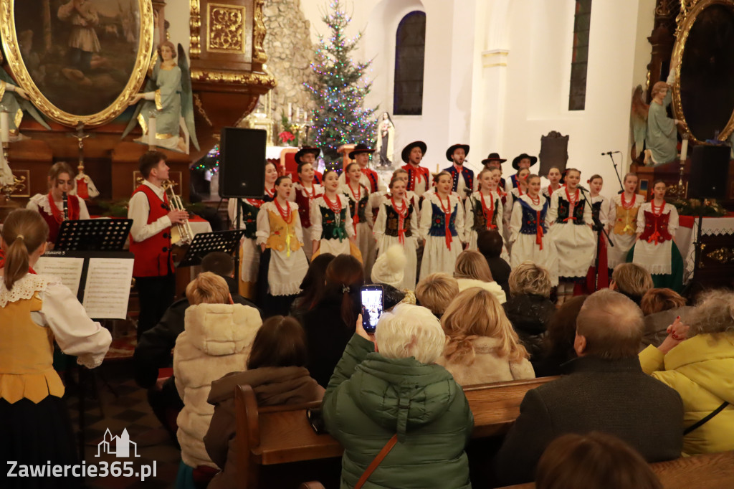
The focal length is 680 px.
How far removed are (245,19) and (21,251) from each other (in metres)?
6.57

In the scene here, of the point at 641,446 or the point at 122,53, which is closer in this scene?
the point at 641,446

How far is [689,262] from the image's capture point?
9.99 metres

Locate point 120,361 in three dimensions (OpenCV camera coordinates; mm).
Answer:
(-2291, 1084, 6352)

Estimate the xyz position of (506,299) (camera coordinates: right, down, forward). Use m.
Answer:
(1.07, 0.42, 5.24)

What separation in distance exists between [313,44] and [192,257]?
13638 millimetres

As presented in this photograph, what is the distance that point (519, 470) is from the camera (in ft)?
7.82

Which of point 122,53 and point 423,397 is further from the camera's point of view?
point 122,53

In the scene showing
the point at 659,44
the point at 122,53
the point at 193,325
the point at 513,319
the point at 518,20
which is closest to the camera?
the point at 193,325

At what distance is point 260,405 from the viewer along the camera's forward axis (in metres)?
2.89

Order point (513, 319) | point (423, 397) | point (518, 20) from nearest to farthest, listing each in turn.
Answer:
point (423, 397) → point (513, 319) → point (518, 20)

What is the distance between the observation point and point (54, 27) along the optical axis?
846 cm

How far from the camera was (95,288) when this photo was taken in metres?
4.10

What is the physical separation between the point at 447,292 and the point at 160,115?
6066 millimetres

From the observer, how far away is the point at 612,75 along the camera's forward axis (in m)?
13.3

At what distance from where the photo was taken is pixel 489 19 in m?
16.4

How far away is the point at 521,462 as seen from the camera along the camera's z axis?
7.73 ft

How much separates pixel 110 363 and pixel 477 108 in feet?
41.1

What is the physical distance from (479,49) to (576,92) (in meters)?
2.81

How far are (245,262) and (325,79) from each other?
11.0 m

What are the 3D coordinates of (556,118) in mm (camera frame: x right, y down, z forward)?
(4162, -2762, 14984)

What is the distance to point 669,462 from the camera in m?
2.43

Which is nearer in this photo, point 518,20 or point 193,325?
point 193,325
